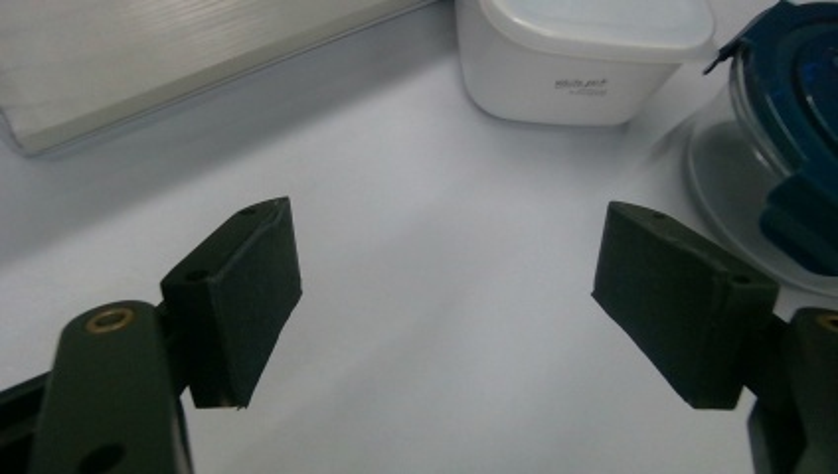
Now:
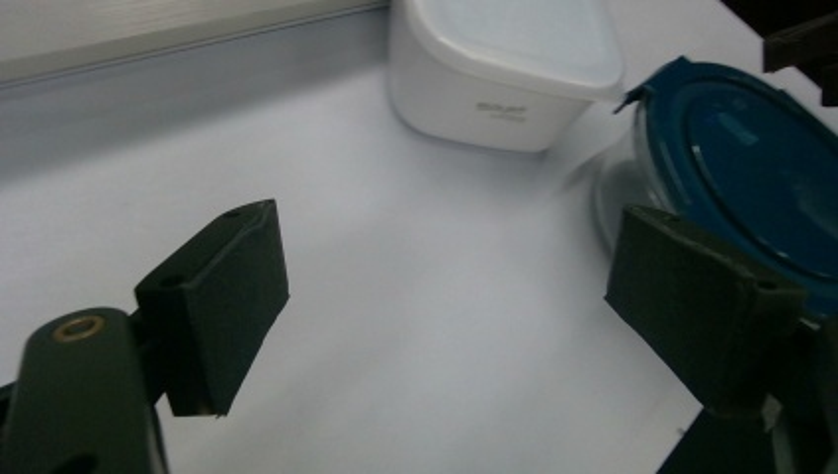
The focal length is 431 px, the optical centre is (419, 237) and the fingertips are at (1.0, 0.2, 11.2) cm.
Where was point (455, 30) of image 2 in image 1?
[530, 9]
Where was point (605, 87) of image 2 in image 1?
[694, 47]
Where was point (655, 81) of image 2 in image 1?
[752, 33]
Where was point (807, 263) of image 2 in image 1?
out of view
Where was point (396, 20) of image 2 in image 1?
[463, 8]
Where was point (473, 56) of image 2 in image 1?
[548, 33]
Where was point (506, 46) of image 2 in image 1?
[584, 18]
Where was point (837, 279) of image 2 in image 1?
out of view
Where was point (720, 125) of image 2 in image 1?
[835, 70]
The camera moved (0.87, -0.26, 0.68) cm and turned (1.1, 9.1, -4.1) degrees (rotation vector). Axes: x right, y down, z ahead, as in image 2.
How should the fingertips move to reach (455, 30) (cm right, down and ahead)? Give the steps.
Match in image 1: (530, 9)
Lens distortion: small
Without the rotation = (530, 9) rotated by (-1.1, -9.1, 4.1) degrees = (474, 32)
Shift in x = 474 - 455 = 19 px
Pixels from centre = 474 - 419 = 55 px
Depth = (focal length * move right - pixels from centre * move ahead) / shift = (431 * 0.87 - 55 * 0.68) / 19 = (374.97 - 37.4) / 19 = 337.57 / 19 = 17.8 cm
Right of the camera = (x - centre x) * depth / focal length = (455 - 419) * 17.8 / 431 = 1.5 cm
Down from the camera = (y - centre y) * depth / focal length = (30 - 237) * 17.8 / 431 = -8.5 cm
Offset = (right, down, depth) - fingertips = (1.5, -8.5, 17.8) - (1.0, 0.2, 11.2) = (0.5, -8.7, 6.6) cm
Between the fingers? no
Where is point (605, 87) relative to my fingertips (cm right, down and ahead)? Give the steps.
Match in image 1: (694, 47)
Lens distortion: small, but the shift is too small to rely on once the turn is undone
Depth by eye ~ 20.3 cm
Right of the camera = (x - centre x) * depth / focal length = (605 - 419) * 20.3 / 431 = 8.8 cm
Down from the camera = (y - centre y) * depth / focal length = (87 - 237) * 20.3 / 431 = -7.1 cm
Offset = (right, down, depth) - fingertips = (8.8, -7.1, 20.3) - (1.0, 0.2, 11.2) = (7.8, -7.3, 9.1) cm
Between the fingers? no
